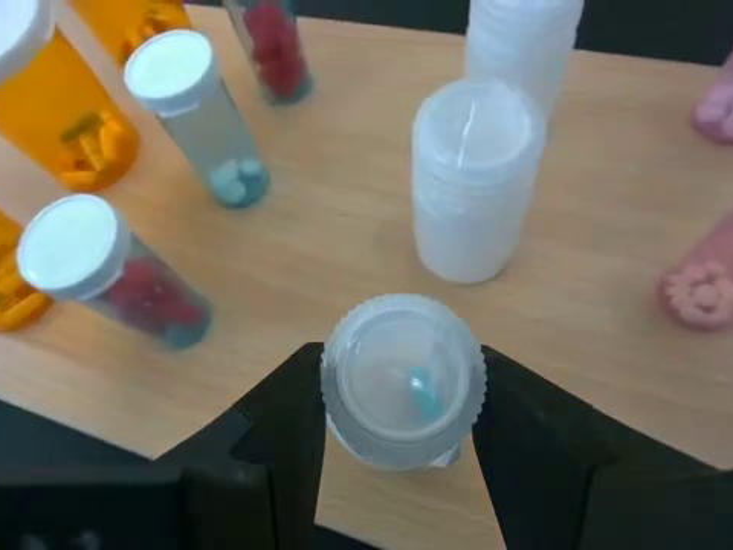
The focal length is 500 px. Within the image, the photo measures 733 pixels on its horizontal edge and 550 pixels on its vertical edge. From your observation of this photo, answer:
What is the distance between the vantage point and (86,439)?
7.50 inches

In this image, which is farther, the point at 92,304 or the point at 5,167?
the point at 5,167

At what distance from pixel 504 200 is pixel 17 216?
0.197 m

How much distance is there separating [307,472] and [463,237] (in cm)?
8.3

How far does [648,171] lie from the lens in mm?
178

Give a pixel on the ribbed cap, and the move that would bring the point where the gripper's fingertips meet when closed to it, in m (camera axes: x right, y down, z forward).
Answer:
(336, 388), offset (-0.012, 0.001, -0.019)

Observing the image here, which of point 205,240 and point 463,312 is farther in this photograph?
point 205,240

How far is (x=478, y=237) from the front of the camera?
0.468ft

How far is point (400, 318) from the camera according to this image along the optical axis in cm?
9.3

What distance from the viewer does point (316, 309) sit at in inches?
6.73

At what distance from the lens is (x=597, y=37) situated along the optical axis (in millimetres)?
224

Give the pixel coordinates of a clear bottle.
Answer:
(402, 367)

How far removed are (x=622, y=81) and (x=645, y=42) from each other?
0.143 feet

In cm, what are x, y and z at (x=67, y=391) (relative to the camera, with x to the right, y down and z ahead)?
(-10.5, 4.1, 16.9)

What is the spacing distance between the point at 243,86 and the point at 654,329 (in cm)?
18.6

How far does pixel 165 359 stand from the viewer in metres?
0.170

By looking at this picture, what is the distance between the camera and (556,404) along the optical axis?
76 millimetres

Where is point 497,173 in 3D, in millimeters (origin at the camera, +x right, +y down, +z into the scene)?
(32, -25, 121)

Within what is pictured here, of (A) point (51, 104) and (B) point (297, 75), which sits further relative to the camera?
(B) point (297, 75)
